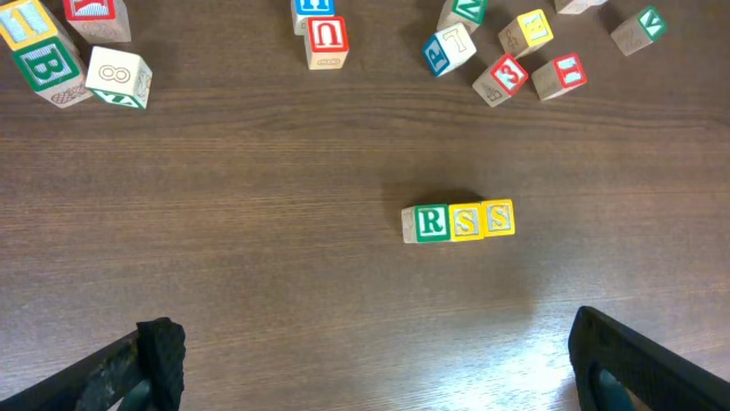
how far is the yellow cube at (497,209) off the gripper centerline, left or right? About 0.114 metres right, I think.
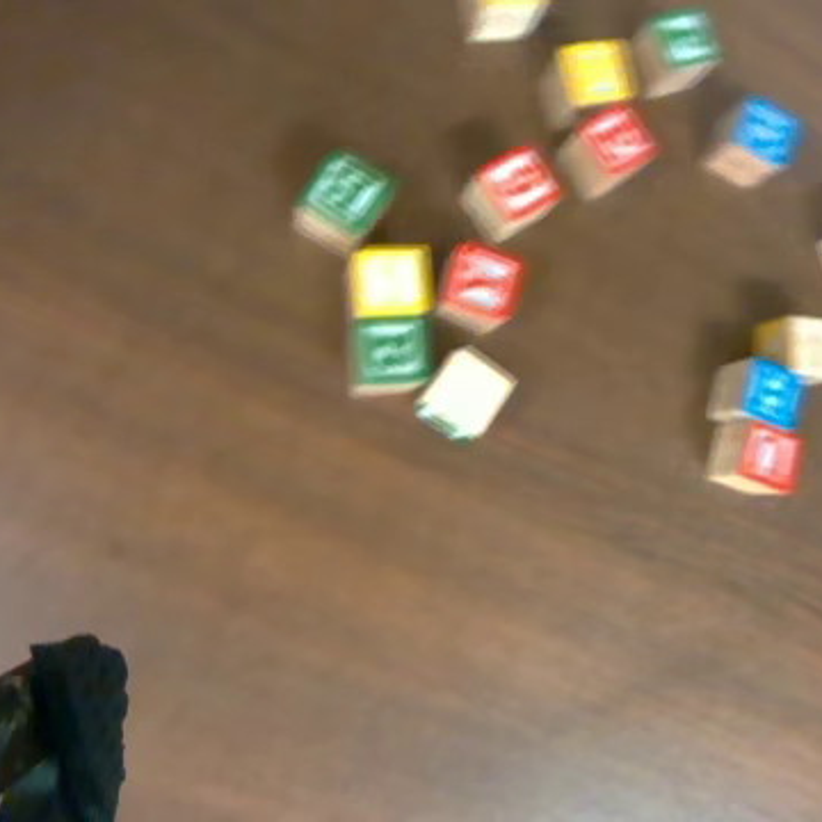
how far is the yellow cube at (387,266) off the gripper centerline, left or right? About 0.045 metres left, I think.
